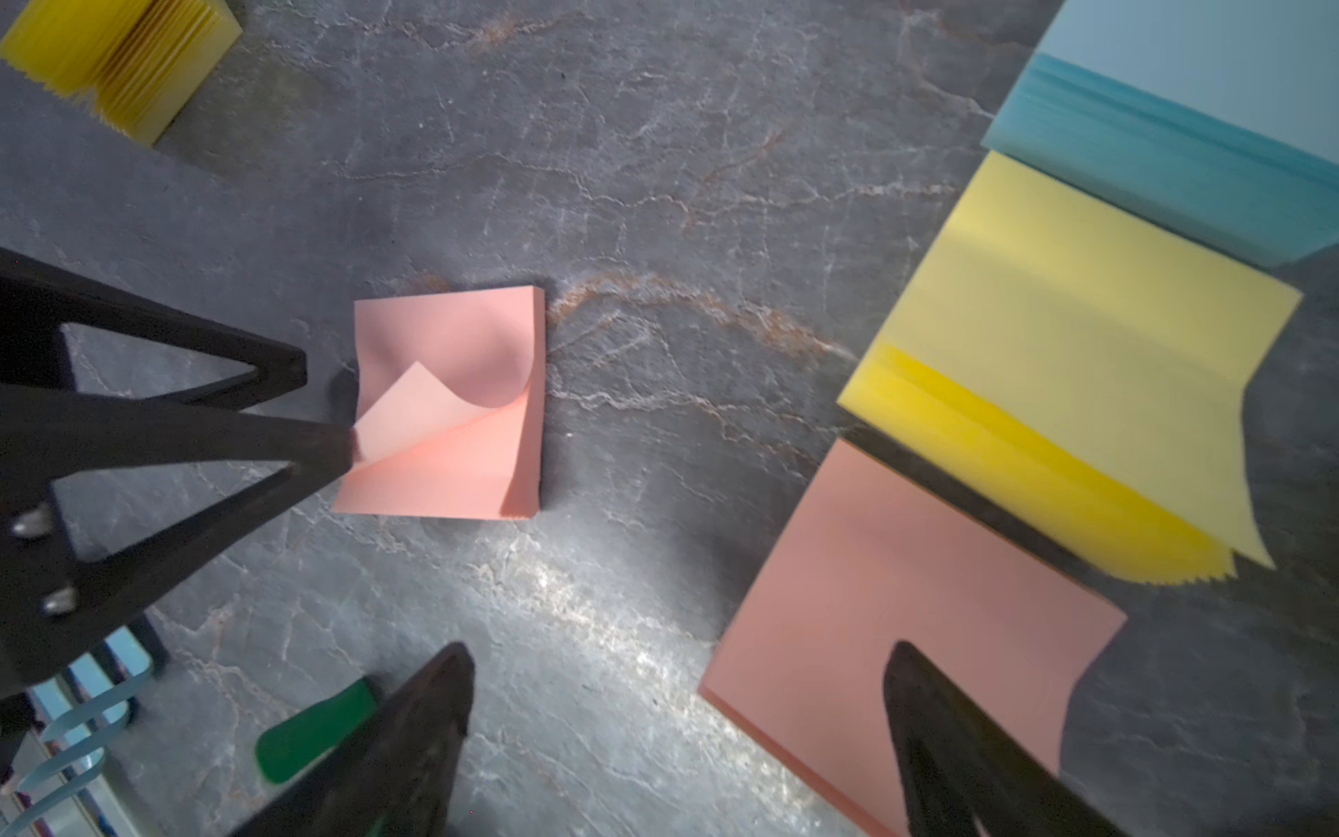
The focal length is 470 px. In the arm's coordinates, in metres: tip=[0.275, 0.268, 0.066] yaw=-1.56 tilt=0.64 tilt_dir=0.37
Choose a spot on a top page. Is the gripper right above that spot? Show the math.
Top page: pixel (412, 406)
Where the gripper would land: (719, 602)
Gap right in the picture: about -0.102 m
Gap up in the picture: about 0.058 m
Picture right, in the arm's axes = (cos(yaw), sin(yaw)) = (cos(-1.56), sin(-1.56)) = (0.011, -1.000)
Picture up, in the arm's axes = (-sin(yaw), cos(yaw)) = (1.000, 0.011)
Move = gap right * picture right + gap up * picture up = -0.102 * (0.011, -1.000) + 0.058 * (1.000, 0.011) = (0.057, 0.103) m
New position = tip + move = (0.275, 0.268) + (0.057, 0.103) = (0.332, 0.371) m
Length of the move = sqrt(0.057^2 + 0.103^2) = 0.118 m
Lined up (within 0.02 m)? 0.118 >= 0.02, so no
